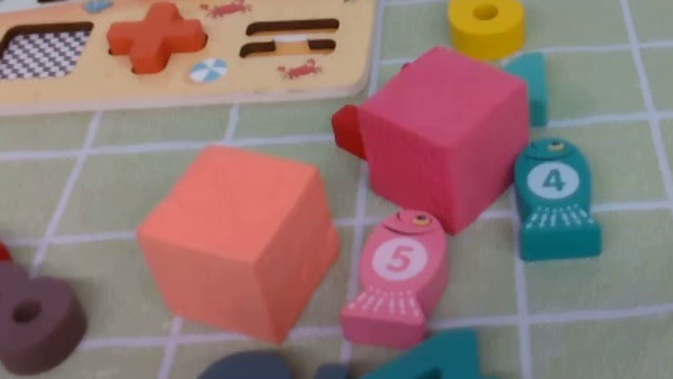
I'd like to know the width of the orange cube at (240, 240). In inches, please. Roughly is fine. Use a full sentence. A gripper closing on the orange cube at (240, 240) needs an opening of about 2 inches.
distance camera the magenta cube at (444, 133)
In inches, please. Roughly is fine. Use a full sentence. The magenta cube at (444, 133) appears at a camera distance of 10 inches.
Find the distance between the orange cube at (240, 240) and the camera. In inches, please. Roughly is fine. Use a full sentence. Along the camera's viewing axis, the orange cube at (240, 240) is 10 inches out.
